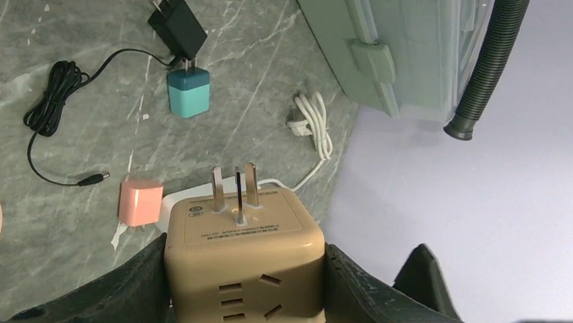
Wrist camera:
**Give your best guess for how wide the teal adapter at (189, 80) is. In centimeters, please. Round it.**
4 centimetres

**Who is nearer to the camera, the teal adapter at (189, 80) or the tan cube adapter at (244, 247)?**
The tan cube adapter

**Give me the direct distance from the tan cube adapter at (244, 247) to the teal adapter at (189, 80). In centimeters, please. Round it.**
30 centimetres

